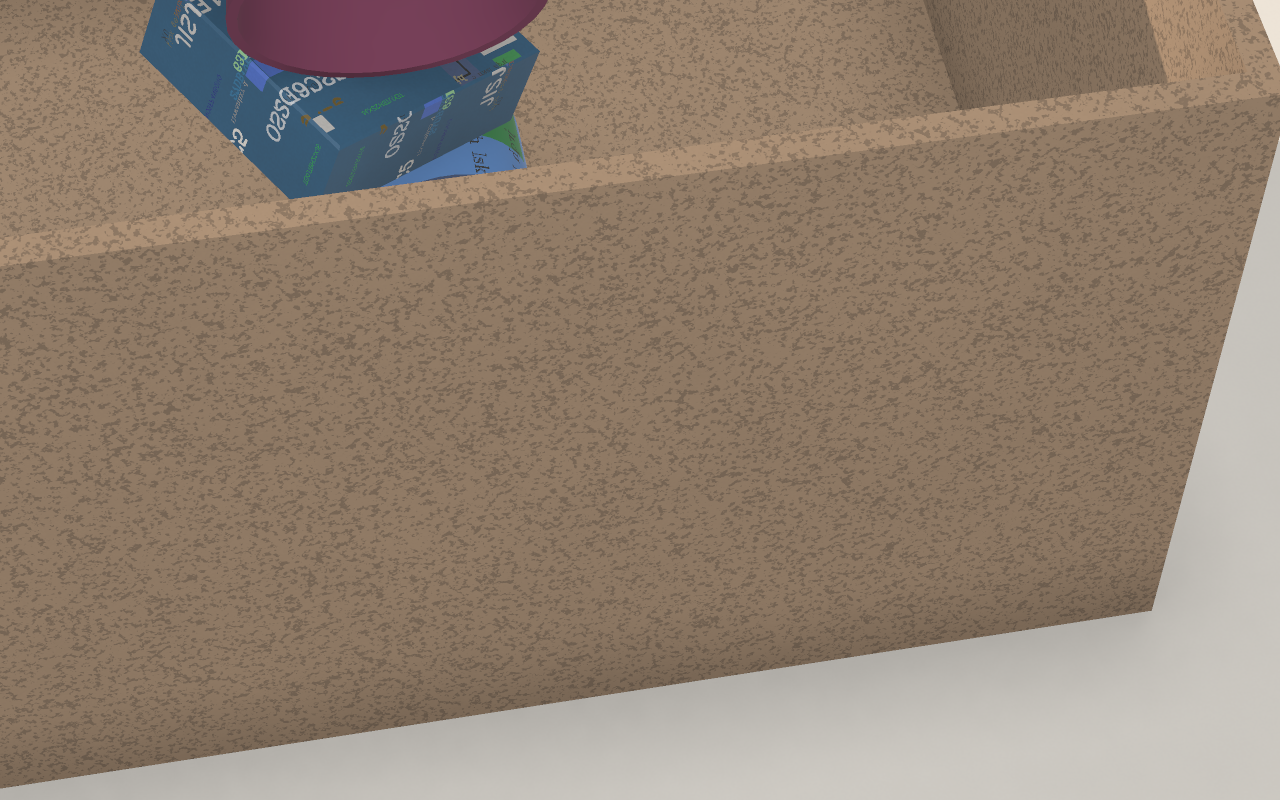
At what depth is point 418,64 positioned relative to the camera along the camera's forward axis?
922 mm

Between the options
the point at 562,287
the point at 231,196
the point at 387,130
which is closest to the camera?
the point at 562,287

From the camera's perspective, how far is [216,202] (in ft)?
3.342

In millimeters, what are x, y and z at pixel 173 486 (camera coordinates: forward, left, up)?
(803, 113, -21)

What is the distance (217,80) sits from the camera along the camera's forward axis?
3.038ft

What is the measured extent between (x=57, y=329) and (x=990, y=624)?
0.305 meters

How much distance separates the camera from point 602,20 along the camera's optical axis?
106.8 cm

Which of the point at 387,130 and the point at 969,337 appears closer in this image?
the point at 969,337

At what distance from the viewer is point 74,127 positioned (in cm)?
103.6

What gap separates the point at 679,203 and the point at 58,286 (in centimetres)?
14.1

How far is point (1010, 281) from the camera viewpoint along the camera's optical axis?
2.629 feet

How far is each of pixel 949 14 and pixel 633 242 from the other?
1.021 ft

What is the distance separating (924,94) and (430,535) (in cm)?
28.7

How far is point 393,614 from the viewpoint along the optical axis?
2.843ft

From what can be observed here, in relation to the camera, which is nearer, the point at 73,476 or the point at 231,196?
the point at 73,476

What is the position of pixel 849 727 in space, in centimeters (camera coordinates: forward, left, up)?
(91.5, -5.8, -9.1)

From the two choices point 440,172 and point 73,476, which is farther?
point 440,172

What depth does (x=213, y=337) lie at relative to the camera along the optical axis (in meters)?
0.759

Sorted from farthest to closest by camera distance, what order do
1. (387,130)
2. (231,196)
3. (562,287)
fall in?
(231,196)
(387,130)
(562,287)

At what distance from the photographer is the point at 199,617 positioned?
850 mm

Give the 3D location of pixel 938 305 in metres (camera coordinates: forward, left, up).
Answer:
(0.804, -0.073, 0.023)

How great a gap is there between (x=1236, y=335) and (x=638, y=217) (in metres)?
0.306

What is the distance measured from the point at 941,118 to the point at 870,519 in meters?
0.152
